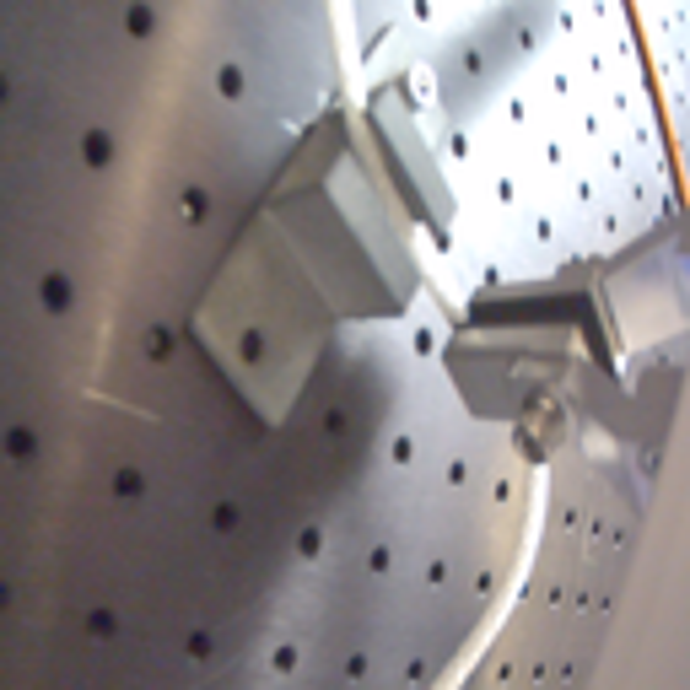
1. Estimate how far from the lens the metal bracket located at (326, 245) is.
12.4 centimeters.
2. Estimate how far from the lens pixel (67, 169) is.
10.6 centimeters.
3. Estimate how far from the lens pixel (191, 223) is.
12.7 centimeters.
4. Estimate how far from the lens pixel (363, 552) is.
15.6 centimeters.
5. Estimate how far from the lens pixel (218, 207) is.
12.8 centimeters.
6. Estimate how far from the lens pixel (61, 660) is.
10.7 centimeters.
